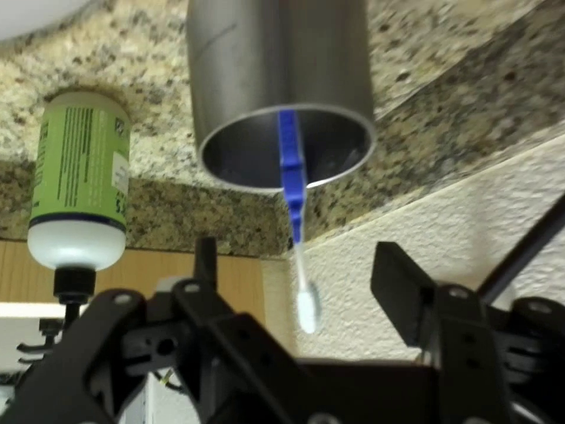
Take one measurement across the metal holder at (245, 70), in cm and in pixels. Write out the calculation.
Actual size ~ 7.8 cm
Opposite edges: (191, 97), (372, 85)
Size in pixels = sqrt((372 - 191)**2 + (97 - 85)**2) = 181 px
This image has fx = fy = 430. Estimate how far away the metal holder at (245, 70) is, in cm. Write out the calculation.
Distance = focal length * actual size / size in pixels = 430 * 7.8 / 181 = 18.5 cm
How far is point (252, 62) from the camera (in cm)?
17.2
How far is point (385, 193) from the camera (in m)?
0.359
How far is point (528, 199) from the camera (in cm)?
26.7
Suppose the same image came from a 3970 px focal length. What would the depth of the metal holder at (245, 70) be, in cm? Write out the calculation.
Distance = focal length * actual size / size in pixels = 3970 * 7.8 / 181 = 171.1 cm
